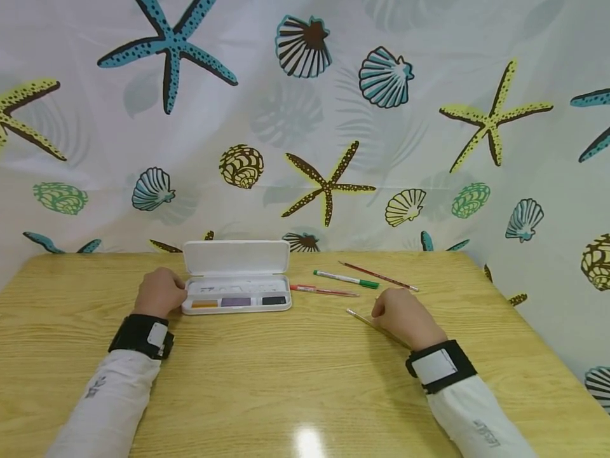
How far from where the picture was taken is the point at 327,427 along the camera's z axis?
0.44 m

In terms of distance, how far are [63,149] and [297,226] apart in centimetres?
44.5

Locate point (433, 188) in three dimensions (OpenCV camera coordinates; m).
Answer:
(0.272, -0.096, 0.685)

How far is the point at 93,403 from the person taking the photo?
13.98 inches

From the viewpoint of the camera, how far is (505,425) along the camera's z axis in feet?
1.23

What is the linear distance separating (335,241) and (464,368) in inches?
15.47

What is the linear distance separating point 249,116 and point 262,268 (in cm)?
31.8

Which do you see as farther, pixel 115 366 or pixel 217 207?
pixel 217 207

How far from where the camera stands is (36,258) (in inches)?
25.72

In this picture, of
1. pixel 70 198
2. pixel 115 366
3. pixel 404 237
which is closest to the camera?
pixel 115 366

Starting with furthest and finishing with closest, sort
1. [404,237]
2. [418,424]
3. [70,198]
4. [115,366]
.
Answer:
[404,237], [70,198], [418,424], [115,366]

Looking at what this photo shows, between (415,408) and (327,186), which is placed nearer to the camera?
(415,408)

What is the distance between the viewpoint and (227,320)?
56.7 centimetres

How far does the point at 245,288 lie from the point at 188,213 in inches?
8.09

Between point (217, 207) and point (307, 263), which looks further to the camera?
point (307, 263)

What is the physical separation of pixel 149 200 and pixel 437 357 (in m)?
0.54

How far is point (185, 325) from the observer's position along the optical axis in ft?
1.80

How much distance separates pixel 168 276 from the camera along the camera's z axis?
52.3 cm

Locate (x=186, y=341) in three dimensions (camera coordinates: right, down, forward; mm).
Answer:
(-196, 206, 525)

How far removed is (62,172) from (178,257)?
0.915ft

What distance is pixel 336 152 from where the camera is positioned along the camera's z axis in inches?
23.57

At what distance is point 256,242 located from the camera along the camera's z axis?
0.61 meters

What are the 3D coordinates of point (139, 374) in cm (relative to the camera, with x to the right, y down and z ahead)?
(-20.8, 20.2, 39.7)
